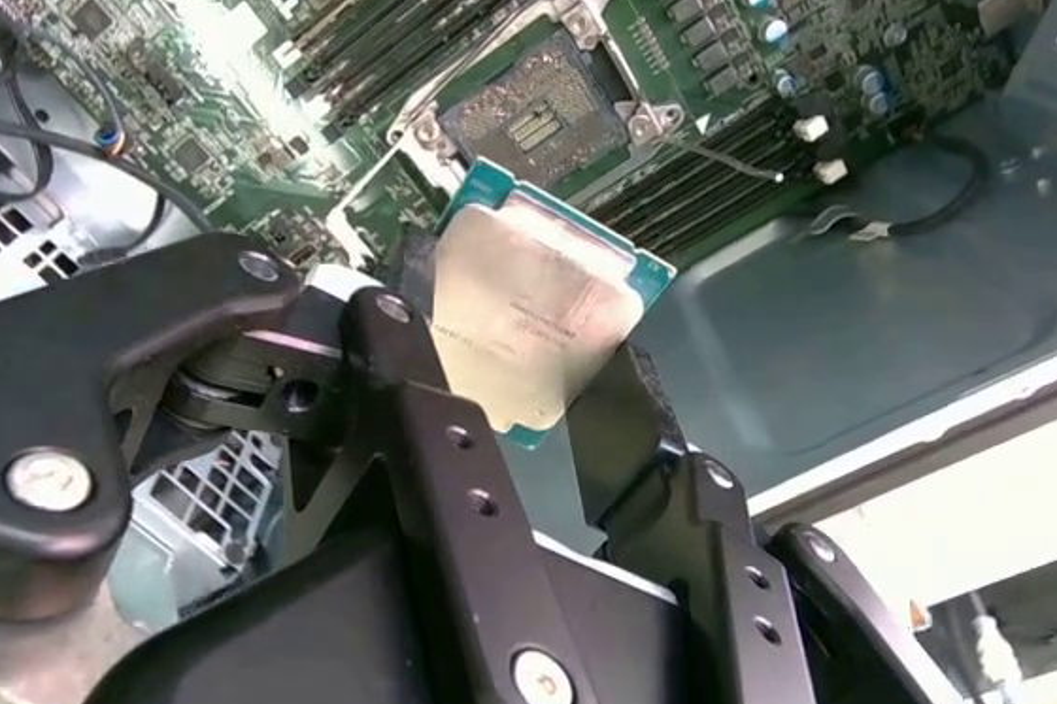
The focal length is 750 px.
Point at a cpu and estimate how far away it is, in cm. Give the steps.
Position in the image: (536, 306)
Endpoints: (434, 259), (605, 359)
Apparent size = √((605 − 434)² + (359 − 259)²) = 198 px
Physical size ≈ 4.0 cm
Distance from the camera = focal length × physical size / apparent size = 750 × 4.0 / 198 = 15.2 cm
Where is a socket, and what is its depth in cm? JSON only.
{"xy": [540, 104], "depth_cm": 29.2}
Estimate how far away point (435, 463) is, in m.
0.081
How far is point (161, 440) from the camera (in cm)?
9.6
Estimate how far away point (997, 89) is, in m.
0.283
